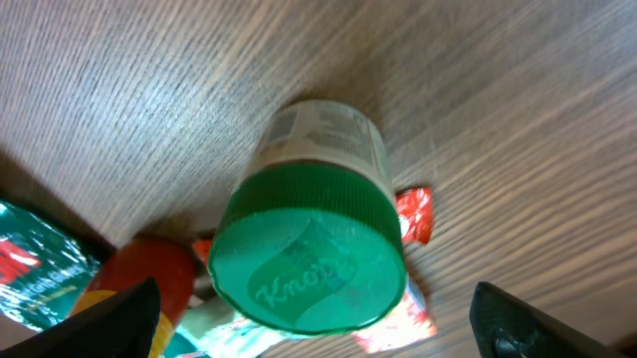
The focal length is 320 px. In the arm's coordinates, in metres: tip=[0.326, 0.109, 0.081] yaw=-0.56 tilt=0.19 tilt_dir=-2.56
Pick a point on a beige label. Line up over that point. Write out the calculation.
Beige label: pixel (319, 130)
Spot straight below the gripper: (317, 273)
Error right in the picture ≈ -0.003 m
Error up in the picture ≈ 0.029 m
Picture right, in the arm's axes = (cos(yaw), sin(yaw)) = (cos(-0.56), sin(-0.56)) = (0.847, -0.531)
Picture up, in the arm's axes = (-sin(yaw), cos(yaw)) = (0.531, 0.847)
Move = error right * picture right + error up * picture up = -0.003 * (0.847, -0.531) + 0.029 * (0.531, 0.847) = (0.013, 0.026) m
Target = tip + move = (0.326, 0.109) + (0.013, 0.026) = (0.339, 0.135) m
Distance to move = sqrt(0.013^2 + 0.026^2) = 0.029 m
Already lined up (within 0.02 m)? 0.029 >= 0.02, so no
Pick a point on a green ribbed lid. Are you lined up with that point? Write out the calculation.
Green ribbed lid: pixel (306, 263)
Spot straight below the gripper: (317, 273)
Error right in the picture ≈ -0.004 m
Error up in the picture ≈ 0.005 m
Picture right, in the arm's axes = (cos(yaw), sin(yaw)) = (cos(-0.56), sin(-0.56)) = (0.847, -0.531)
Picture up, in the arm's axes = (-sin(yaw), cos(yaw)) = (0.531, 0.847)
Move = error right * picture right + error up * picture up = -0.004 * (0.847, -0.531) + 0.005 * (0.531, 0.847) = (-0.001, 0.006) m
Target = tip + move = (0.326, 0.109) + (-0.001, 0.006) = (0.325, 0.115) m
Distance to move = sqrt((-0.001)^2 + 0.006^2) = 0.006 m
Lined up (within 0.02 m)? 0.006 < 0.02, so yes
